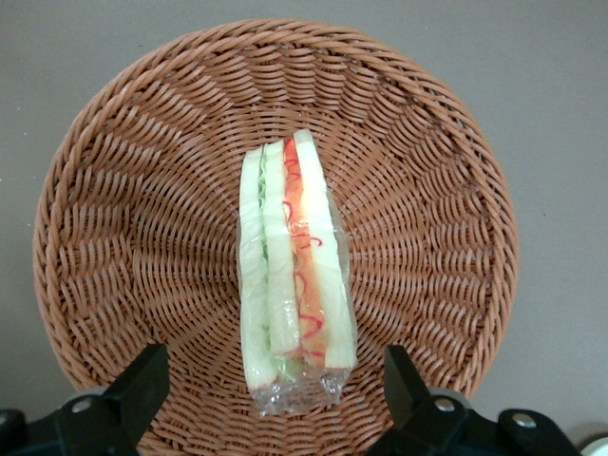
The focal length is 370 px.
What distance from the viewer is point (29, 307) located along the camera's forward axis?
0.277m

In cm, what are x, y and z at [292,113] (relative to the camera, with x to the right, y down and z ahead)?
(-1.0, -8.2, 25.2)

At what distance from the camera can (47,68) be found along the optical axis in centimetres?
25.7

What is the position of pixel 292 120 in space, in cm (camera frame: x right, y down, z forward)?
(-1.0, -7.7, 25.3)

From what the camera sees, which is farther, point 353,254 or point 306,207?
point 353,254

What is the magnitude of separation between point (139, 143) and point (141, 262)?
0.275ft

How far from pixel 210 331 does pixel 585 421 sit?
1.034 ft

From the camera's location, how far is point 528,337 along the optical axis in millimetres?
294

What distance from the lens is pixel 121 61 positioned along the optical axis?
258mm

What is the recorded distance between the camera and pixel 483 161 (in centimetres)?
22.0

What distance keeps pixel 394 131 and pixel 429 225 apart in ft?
0.239

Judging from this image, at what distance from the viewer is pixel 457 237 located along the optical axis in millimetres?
247

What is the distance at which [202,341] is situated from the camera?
0.887 ft

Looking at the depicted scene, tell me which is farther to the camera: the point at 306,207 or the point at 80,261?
the point at 80,261

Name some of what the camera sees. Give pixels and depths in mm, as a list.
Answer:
- basket (123, 218): 256 mm

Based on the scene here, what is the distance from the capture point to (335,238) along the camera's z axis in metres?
0.175

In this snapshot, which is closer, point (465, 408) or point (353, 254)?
point (465, 408)

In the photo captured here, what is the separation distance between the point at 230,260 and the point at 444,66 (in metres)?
0.210
